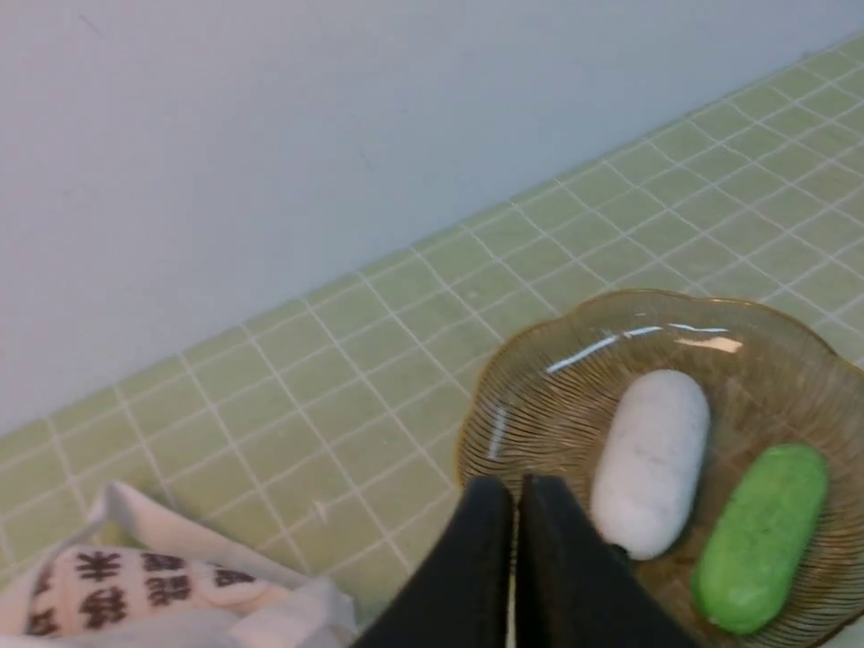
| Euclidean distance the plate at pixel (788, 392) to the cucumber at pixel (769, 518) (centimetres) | 10.1 |
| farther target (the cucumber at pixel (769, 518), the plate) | plate |
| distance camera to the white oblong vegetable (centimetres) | 41.8 |
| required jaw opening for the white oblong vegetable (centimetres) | 5.2 |
